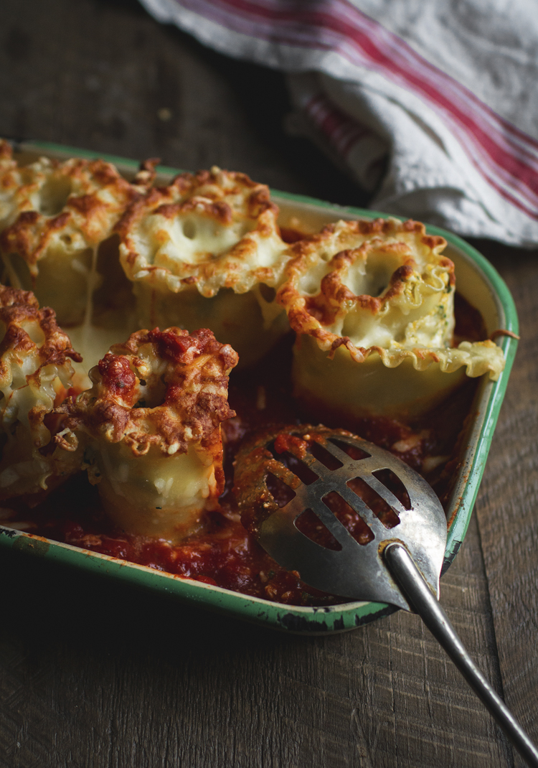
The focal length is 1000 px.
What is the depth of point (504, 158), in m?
0.556
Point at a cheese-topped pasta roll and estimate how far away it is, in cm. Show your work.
Location: (376, 320)
Opposite edges: (320, 234), (432, 406)
Apparent size = sqrt((432 - 320)^2 + (406 - 234)^2) = 205 px
Actual size: about 8.6 cm
Depth = focal length * actual size / apparent size = 1000 * 8.6 / 205 = 42.0 cm
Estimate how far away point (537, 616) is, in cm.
41.4
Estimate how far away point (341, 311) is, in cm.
40.7
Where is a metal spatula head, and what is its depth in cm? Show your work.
Location: (336, 500)
Opposite edges: (239, 459), (441, 563)
Apparent size = sqrt((441 - 239)^2 + (563 - 459)^2) = 227 px
Actual size: about 8.7 cm
Depth = focal length * actual size / apparent size = 1000 * 8.7 / 227 = 38.3 cm
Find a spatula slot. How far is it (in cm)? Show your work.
Location: (348, 517)
Opposite edges: (327, 494), (369, 541)
Apparent size = sqrt((369 - 327)^2 + (541 - 494)^2) = 63 px
Actual size: about 2.6 cm
Depth = focal length * actual size / apparent size = 1000 * 2.6 / 63 = 41.3 cm
